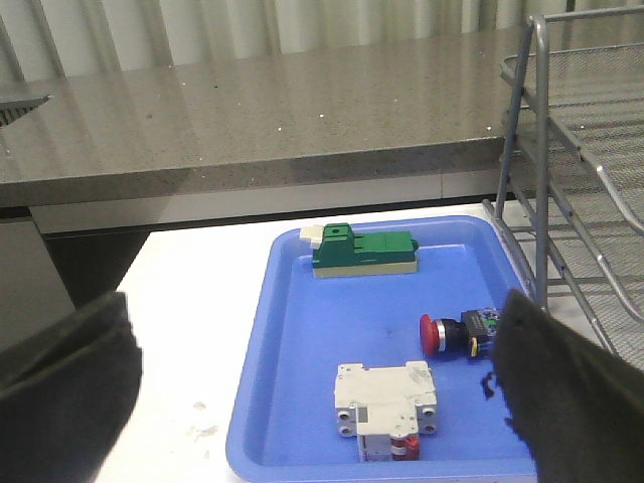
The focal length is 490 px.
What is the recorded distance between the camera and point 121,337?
0.093 metres

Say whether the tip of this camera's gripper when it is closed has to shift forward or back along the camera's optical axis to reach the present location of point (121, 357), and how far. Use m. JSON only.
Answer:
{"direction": "back", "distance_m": 0.023}

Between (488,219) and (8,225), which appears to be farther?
(8,225)

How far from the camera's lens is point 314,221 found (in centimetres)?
67.2

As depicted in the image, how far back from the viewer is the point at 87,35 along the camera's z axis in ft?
3.882

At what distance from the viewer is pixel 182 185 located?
669mm

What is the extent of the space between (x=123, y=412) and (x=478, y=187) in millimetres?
622

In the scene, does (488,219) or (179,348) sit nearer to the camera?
(179,348)

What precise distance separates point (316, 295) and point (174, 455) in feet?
0.683

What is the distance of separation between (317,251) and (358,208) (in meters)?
0.154

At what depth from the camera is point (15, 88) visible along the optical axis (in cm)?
116.6

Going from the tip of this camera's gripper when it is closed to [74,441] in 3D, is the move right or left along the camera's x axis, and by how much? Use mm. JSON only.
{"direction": "left", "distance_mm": 38}

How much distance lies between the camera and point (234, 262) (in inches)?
24.19

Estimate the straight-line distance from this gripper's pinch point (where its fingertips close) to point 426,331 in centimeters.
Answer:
34.0

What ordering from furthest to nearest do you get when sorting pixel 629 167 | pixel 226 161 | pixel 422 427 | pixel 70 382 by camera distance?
pixel 226 161 → pixel 629 167 → pixel 422 427 → pixel 70 382

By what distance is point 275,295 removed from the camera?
0.514 meters

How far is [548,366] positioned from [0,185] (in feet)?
2.502

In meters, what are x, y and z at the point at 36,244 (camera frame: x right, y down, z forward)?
(-0.414, 0.033, 0.726)

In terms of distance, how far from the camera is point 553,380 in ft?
0.279

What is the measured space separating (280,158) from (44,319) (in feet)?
1.574

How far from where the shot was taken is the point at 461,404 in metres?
0.398

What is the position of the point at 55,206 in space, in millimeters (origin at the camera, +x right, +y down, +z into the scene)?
(-371, -20, 696)

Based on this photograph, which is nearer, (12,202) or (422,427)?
(422,427)

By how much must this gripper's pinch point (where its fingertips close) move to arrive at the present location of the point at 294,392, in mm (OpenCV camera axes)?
(-24, 114, 311)

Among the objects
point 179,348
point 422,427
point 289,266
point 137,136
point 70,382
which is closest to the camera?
point 70,382

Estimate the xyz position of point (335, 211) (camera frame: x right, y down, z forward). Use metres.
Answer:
(0.018, -0.013, 0.689)

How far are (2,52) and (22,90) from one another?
0.151m
